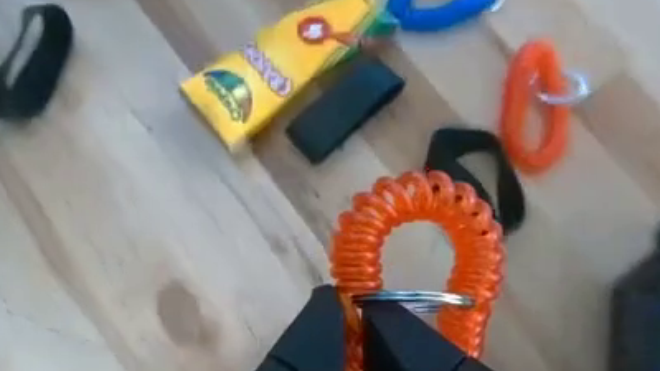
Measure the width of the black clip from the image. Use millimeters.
22
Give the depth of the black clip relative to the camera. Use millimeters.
230
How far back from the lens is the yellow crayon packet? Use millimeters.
231
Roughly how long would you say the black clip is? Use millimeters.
55
